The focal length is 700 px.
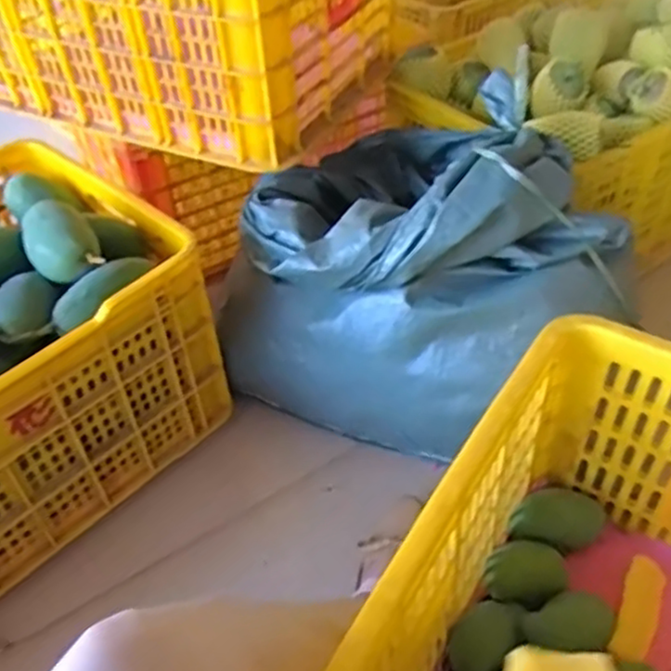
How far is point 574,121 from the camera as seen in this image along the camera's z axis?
2.966ft

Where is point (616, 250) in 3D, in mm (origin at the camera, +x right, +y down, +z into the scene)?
(328, -100, 815)

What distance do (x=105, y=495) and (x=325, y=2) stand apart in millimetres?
684

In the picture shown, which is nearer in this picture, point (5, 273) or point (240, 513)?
point (5, 273)

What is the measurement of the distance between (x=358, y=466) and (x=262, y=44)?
1.808ft

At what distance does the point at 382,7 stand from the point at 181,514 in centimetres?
79.9

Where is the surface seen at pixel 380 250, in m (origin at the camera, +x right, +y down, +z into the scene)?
(0.050, -0.093, 0.760)

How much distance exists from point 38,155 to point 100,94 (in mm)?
124

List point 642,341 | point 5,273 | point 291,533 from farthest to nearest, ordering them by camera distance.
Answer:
point 291,533
point 5,273
point 642,341

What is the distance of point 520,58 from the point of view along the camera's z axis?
0.815 meters

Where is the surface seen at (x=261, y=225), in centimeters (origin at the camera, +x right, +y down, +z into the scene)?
(-9.3, -13.9, 88.0)

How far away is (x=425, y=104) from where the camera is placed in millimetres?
1145

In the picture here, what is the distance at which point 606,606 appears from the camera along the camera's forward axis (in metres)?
0.746

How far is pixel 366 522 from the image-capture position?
35.00 inches

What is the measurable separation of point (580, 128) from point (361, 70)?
339 millimetres

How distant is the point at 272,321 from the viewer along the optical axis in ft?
3.112

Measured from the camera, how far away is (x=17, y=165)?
100.9 centimetres

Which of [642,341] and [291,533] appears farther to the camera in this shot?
[291,533]

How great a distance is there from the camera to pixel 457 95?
3.698ft

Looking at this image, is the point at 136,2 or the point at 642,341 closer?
the point at 642,341

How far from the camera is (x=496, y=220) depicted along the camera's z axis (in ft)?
2.414

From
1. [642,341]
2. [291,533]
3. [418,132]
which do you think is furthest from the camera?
[418,132]

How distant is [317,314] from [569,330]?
30.5cm
